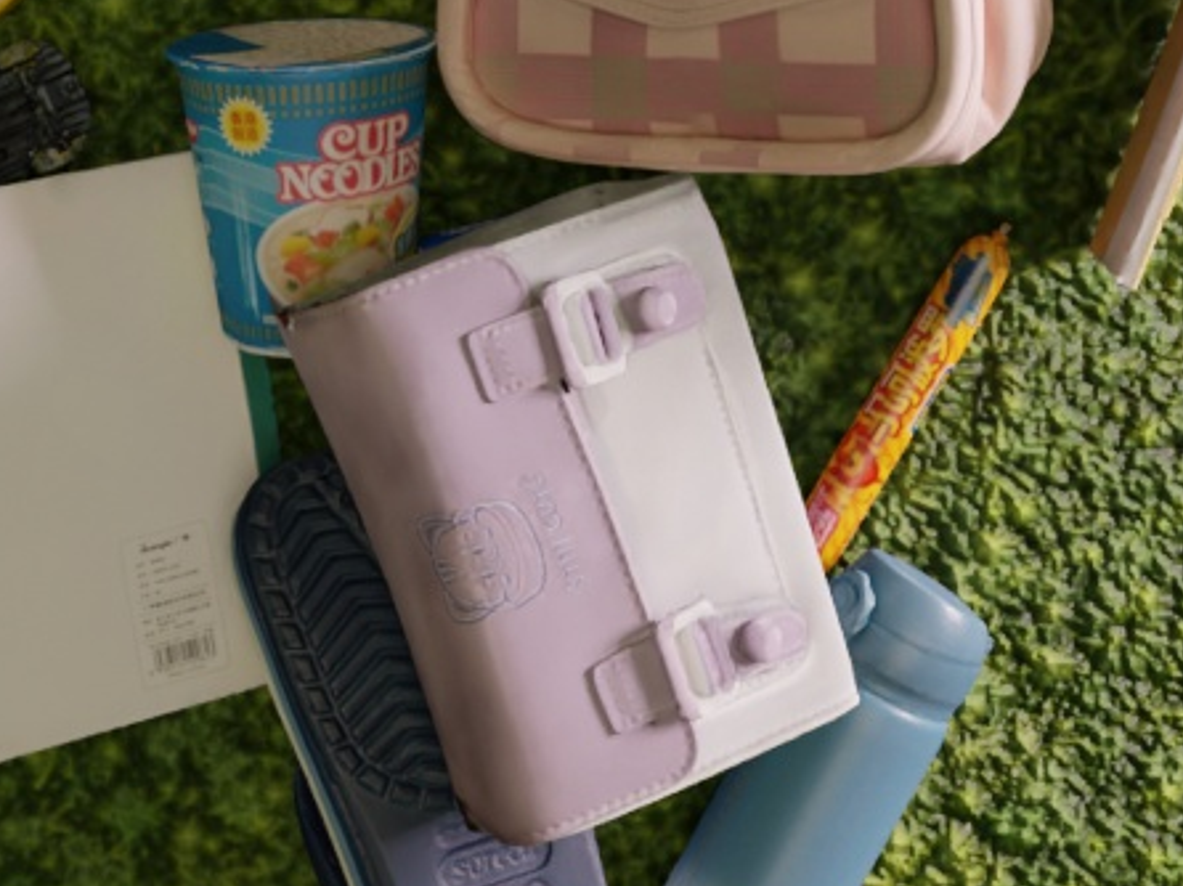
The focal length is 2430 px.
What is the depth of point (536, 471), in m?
0.784
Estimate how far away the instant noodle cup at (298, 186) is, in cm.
88.1
